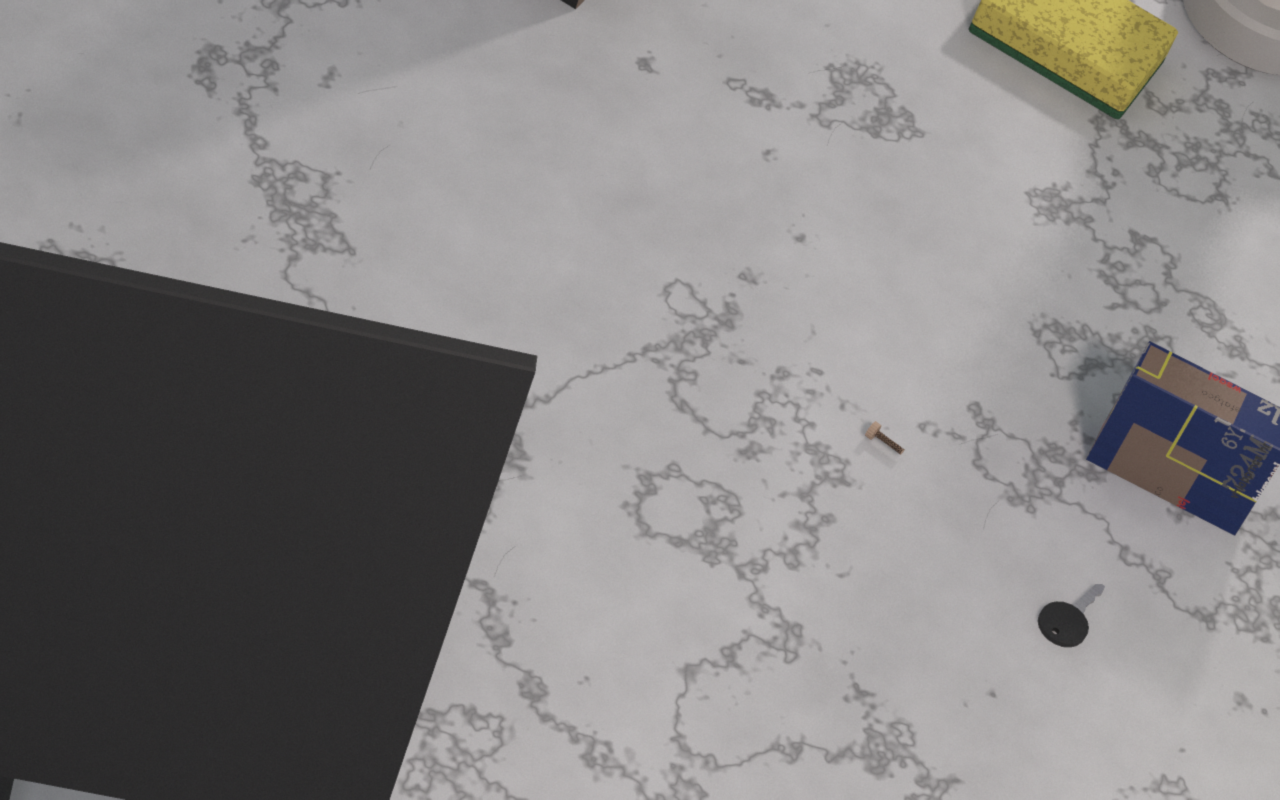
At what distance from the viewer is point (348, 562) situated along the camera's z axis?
1.321 meters

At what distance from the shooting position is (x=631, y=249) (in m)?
1.839

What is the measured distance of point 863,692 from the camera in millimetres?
1691

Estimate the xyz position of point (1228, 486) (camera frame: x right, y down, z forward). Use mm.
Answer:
(309, 45, 1791)

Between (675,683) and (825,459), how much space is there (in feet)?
0.573

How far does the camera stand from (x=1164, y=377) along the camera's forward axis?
177.1 cm

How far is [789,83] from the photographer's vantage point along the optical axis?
6.394ft

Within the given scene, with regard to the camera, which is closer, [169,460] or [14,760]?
[169,460]

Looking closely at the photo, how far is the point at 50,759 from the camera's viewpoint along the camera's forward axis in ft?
4.726

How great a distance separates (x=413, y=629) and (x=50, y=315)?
0.215 metres

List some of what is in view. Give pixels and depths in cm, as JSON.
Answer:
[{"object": "box", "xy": [1191, 438], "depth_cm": 177.9}, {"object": "key", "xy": [1067, 619], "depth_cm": 174.7}]

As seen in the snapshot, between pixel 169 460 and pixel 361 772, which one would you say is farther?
pixel 361 772

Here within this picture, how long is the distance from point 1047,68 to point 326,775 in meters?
0.761

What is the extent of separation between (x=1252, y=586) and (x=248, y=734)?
61.7 centimetres

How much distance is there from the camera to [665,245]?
6.060ft

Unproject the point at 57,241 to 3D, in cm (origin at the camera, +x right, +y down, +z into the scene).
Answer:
(-29.8, -8.1, 174.8)

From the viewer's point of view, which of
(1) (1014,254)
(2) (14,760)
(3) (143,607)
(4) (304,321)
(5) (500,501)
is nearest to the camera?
(4) (304,321)

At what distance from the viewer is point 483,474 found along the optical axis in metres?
1.273
